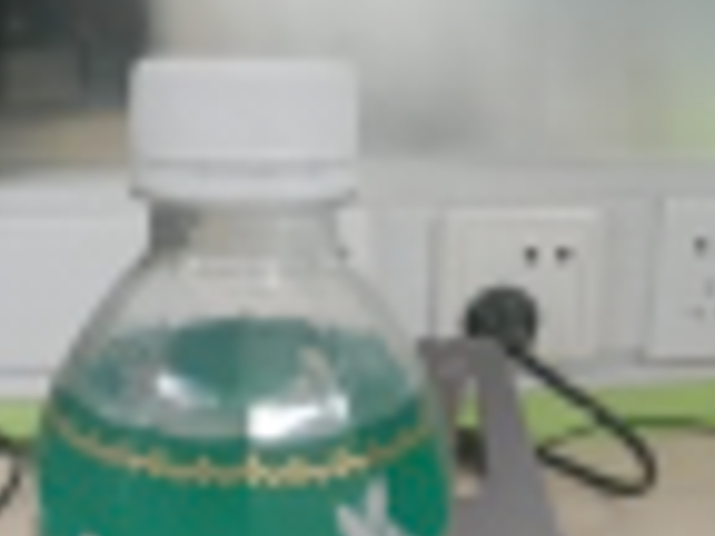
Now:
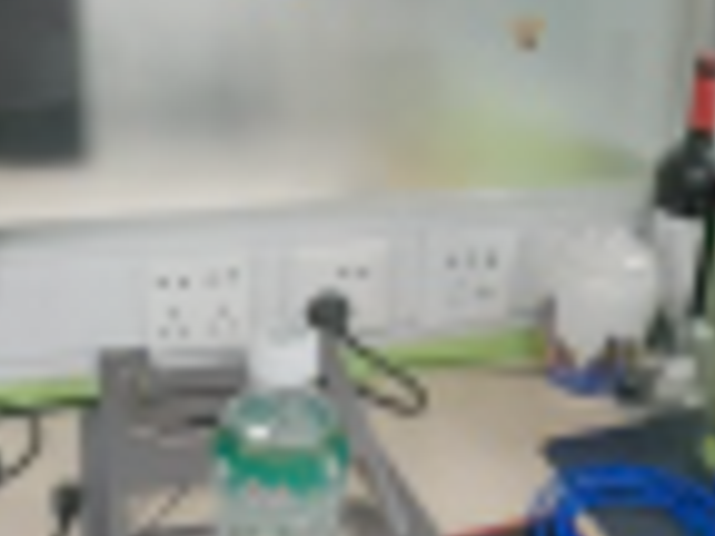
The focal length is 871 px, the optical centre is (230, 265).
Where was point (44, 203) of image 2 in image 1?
[64, 132]
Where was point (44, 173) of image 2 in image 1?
[64, 86]
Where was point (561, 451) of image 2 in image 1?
out of view
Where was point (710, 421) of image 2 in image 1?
out of view
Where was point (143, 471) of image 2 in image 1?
out of view
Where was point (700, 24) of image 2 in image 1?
out of view
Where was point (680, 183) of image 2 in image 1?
out of view
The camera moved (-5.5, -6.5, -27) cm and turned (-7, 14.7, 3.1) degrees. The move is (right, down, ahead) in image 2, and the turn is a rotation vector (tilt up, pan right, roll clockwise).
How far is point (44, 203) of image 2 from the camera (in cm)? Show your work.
In image 1: (64, 132)
Lens distortion: small
Corrected for the turn = (64, 132) rotated by (7, -14.7, -3.1) degrees = (-205, 19)
Parallax in x = -205 - 44 = -249 px
Pixels from centre = -205 - 230 = -435 px
Depth = (focal length · move right - pixels from centre · move ahead) / parallax = (871 · (-5.5) - (-435) · (-27)) / (-249) = (-4790.5 - 11745) / (-249) = -16535.5 / (-249) = 66.4 cm
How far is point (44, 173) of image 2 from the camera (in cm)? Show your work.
In image 1: (64, 86)
Lens distortion: small
Corrected for the turn = (64, 86) rotated by (7, -14.7, -3.1) degrees = (-210, -34)
Parallax in x = -210 - 44 = -254 px
Pixels from centre = -210 - 230 = -440 px
Depth = (focal length · move right - pixels from centre · move ahead) / parallax = (871 · (-5.5) - (-440) · (-27)) / (-254) = (-4790.5 - 11880) / (-254) = -16670.5 / (-254) = 65.6 cm
